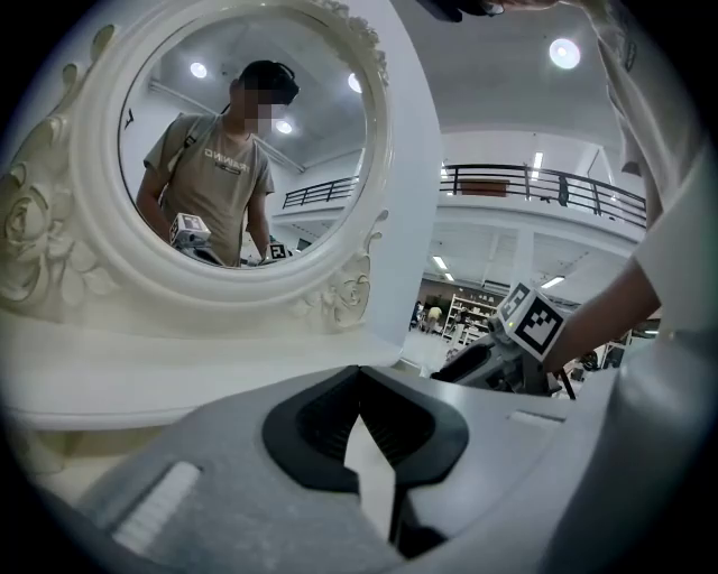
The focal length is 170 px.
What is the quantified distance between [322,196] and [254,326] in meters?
5.01

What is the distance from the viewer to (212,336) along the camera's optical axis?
178mm

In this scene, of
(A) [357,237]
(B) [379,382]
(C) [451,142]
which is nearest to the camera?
(B) [379,382]

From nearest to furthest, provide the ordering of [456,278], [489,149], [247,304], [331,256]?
[247,304], [331,256], [489,149], [456,278]

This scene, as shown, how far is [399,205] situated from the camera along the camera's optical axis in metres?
0.52

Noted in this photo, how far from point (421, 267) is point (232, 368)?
89.7 cm

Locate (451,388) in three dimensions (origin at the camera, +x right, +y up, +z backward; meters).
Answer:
(0.044, -0.049, -0.067)

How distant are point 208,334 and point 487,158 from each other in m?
4.53

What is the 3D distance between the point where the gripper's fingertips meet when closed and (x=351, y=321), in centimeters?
31.0

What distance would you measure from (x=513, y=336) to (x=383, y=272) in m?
0.40

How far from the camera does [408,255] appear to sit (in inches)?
26.73

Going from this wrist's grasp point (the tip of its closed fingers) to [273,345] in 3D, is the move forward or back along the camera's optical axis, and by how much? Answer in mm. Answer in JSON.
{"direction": "forward", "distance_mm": 125}

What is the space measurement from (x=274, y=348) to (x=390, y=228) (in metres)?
0.44

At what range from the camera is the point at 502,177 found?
231.8 cm

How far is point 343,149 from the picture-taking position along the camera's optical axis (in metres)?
3.88

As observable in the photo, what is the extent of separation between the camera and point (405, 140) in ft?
1.52

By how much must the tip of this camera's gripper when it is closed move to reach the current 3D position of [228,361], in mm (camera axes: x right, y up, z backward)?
(-160, -37, -48)

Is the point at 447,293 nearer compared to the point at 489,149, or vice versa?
the point at 489,149

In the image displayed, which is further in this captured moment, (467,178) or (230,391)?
(467,178)

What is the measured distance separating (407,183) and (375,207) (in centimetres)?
27.7

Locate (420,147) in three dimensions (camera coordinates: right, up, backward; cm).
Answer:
(26.0, 58.3, -57.9)

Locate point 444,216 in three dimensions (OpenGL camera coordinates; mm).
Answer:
(1574, 1238, -2787)

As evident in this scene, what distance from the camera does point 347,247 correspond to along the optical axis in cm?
33.2

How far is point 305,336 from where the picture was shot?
0.31 m

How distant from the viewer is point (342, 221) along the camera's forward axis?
1.142 ft

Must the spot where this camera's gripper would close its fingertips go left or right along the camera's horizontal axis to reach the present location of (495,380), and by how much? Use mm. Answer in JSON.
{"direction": "right", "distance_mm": 182}

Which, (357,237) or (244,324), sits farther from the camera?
(357,237)
